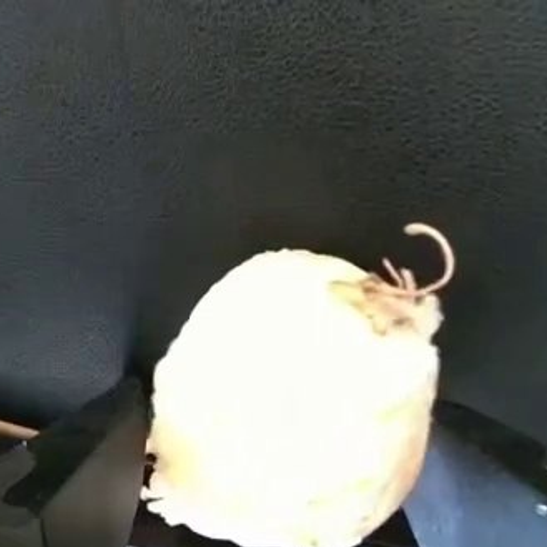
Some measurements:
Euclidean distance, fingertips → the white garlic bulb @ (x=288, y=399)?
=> roughly 0.025 meters
